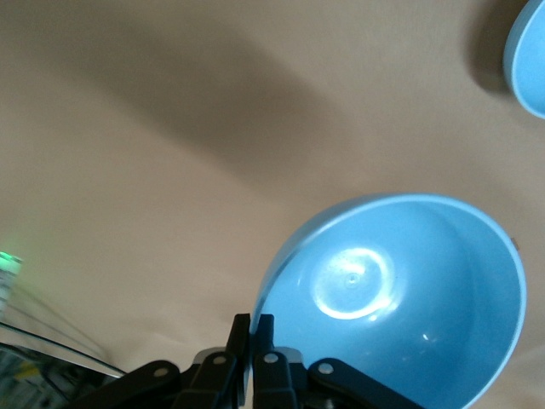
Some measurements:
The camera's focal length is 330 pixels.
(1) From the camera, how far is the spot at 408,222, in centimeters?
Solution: Depth: 17.5 centimeters.
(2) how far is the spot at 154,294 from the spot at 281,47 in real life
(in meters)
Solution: It's about 0.436 meters.
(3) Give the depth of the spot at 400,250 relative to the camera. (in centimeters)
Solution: I'd say 18.7 centimeters.
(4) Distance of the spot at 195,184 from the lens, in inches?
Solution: 16.9 inches from the camera.
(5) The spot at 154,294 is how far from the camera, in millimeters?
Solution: I'd estimate 557 millimeters.
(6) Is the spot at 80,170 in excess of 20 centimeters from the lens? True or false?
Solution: True.
